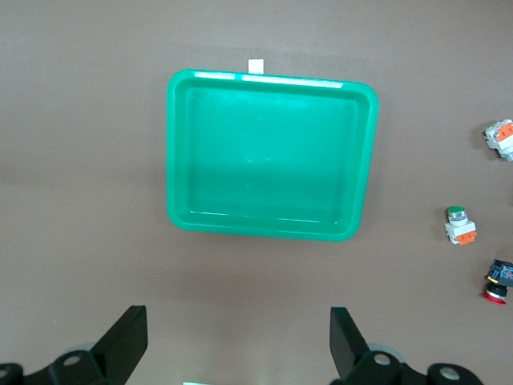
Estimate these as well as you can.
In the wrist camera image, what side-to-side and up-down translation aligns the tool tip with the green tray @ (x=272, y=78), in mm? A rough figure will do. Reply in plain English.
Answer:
To aim the arm at the green tray @ (x=272, y=78), jog it 31 mm right and 215 mm up.
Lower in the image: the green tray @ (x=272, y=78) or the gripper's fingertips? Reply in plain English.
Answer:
The gripper's fingertips are lower in the image.
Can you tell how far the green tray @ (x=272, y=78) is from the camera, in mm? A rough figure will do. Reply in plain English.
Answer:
From where the picture was taken, the green tray @ (x=272, y=78) is about 476 mm away.
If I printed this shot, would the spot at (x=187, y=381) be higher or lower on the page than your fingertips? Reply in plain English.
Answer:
In the shot, the spot at (x=187, y=381) appears lower than the fingertips.
